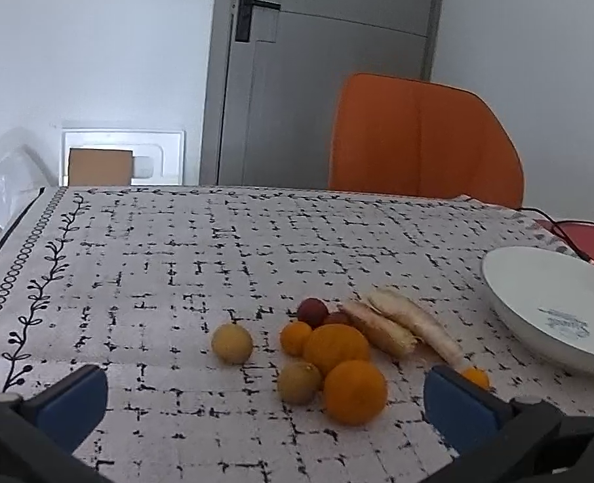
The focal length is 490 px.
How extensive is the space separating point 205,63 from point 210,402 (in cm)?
162.4

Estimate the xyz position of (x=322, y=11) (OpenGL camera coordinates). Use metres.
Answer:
(0.106, 0.868, -1.701)

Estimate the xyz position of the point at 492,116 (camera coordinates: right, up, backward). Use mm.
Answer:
(442, 282, -1015)

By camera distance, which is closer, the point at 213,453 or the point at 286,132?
the point at 213,453

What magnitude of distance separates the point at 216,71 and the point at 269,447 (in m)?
1.650

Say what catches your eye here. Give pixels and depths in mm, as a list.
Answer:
- tabletop (167, 267): 419 mm

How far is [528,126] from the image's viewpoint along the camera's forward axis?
135.2 centimetres

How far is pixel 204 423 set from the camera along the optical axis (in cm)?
26.5

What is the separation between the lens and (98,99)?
1.648 meters

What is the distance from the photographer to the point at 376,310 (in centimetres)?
36.3

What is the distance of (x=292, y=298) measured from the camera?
1.302 ft

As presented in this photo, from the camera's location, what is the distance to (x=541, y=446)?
77 mm

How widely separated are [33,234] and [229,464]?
1.078 feet

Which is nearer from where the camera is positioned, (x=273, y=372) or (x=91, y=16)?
(x=273, y=372)

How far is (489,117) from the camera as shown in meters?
1.014

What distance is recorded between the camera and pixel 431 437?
0.276 meters

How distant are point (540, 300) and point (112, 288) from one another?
0.403 meters

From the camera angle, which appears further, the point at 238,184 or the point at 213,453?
the point at 238,184
